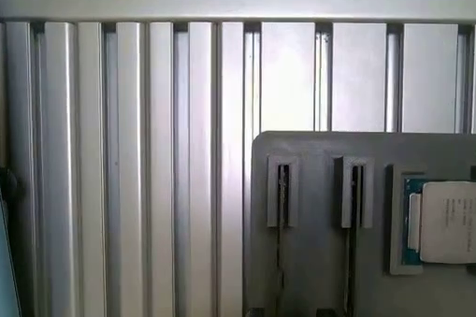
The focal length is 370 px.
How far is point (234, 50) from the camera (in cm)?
20.4
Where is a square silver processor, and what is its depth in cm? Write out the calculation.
Position in the image: (457, 208)
Endpoints: (457, 181), (457, 263)
Apparent size = 263 - 181 = 82 px
Physical size ≈ 4.2 cm
Distance = focal length × physical size / apparent size = 370 × 4.2 / 82 = 19.0 cm
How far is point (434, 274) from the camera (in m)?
0.20
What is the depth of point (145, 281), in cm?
21.0
